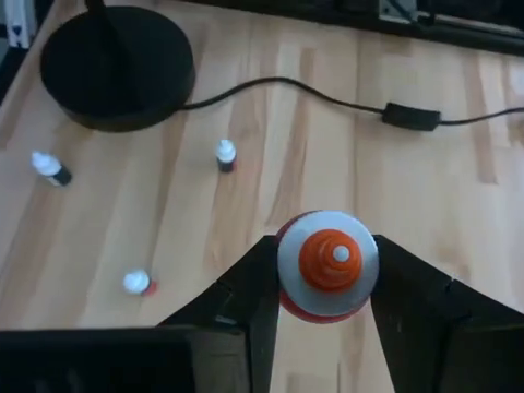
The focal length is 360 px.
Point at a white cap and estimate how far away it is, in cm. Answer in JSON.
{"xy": [137, 280], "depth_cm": 27.8}
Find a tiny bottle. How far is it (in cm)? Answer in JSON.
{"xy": [47, 164], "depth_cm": 30.6}
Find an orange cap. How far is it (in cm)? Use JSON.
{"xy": [331, 254], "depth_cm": 8.5}
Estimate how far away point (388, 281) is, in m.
0.09
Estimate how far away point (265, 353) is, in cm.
7.8
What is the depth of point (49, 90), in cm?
35.0
